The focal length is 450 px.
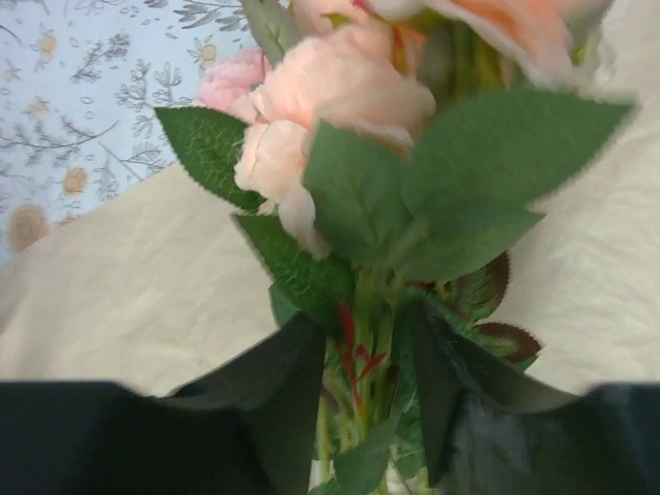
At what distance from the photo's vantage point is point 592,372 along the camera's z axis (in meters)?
0.21

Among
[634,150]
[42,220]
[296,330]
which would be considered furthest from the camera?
[42,220]

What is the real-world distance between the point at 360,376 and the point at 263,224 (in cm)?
5.6

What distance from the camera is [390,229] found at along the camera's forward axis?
0.386 feet

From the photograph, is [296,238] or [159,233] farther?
[159,233]

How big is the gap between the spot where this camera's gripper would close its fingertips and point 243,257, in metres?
0.15

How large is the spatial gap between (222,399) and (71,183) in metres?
0.32

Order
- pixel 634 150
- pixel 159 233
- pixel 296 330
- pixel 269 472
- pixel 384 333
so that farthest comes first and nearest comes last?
pixel 159 233
pixel 634 150
pixel 384 333
pixel 296 330
pixel 269 472

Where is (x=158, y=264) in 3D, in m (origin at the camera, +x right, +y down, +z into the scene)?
(-0.113, 0.011, 0.306)

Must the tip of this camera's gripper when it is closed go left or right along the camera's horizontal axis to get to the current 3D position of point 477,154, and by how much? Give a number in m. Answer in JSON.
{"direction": "right", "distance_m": 0.021}

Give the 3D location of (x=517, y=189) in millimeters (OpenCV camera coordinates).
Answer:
(44, -14, 102)

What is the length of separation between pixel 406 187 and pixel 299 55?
1.80 inches

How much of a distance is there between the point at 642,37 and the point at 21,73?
415 millimetres

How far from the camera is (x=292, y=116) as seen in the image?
121 mm

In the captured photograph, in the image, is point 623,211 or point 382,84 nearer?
point 382,84

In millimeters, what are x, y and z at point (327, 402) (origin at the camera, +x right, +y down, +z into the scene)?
(-1, 50, 145)

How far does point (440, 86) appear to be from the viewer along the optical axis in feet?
0.39

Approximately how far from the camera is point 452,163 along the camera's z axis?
10.4 cm

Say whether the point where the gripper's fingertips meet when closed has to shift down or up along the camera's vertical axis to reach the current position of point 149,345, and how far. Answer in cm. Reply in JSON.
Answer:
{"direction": "down", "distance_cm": 4.5}

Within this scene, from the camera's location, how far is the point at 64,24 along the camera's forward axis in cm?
34.3

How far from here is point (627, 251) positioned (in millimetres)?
208

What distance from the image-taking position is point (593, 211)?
0.21 m

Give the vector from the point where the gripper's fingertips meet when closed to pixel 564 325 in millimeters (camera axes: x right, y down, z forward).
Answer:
(107, 20, 69)

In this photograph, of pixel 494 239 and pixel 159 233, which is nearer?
pixel 494 239

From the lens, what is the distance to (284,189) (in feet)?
0.40

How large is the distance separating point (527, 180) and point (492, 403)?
6.0 centimetres

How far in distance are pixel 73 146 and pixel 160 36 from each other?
0.10 metres
